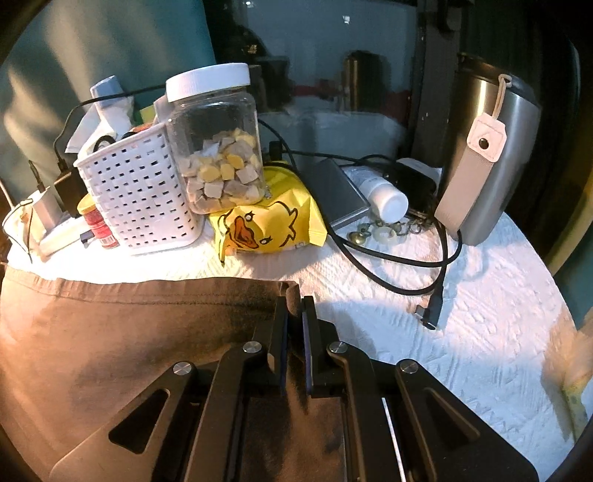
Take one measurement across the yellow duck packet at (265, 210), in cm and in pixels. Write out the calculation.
True size ~ 8.2 cm
Edge pixels: (210, 221), (315, 202)
Size in the image = sqrt((315 - 210)**2 + (221 - 202)**2) = 107 px
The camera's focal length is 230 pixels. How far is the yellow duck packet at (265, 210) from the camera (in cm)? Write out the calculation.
Distance = focal length * true size / size in the image = 230 * 8.2 / 107 = 17.6 cm
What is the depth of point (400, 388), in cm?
5.5
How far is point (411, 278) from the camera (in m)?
0.156
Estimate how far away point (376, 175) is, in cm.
21.4
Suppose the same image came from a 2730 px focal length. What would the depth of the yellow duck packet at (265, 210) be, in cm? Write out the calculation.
Distance = focal length * true size / size in the image = 2730 * 8.2 / 107 = 209.2 cm
